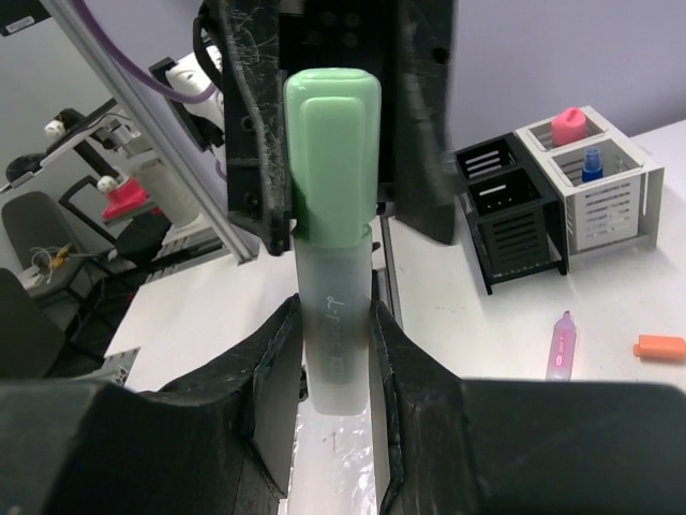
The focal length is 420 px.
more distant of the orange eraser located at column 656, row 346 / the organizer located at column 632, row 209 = The organizer
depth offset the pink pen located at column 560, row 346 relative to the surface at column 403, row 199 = 13.4 in
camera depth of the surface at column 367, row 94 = 4.1 in
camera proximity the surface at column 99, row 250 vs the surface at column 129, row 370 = The surface at column 129, row 370
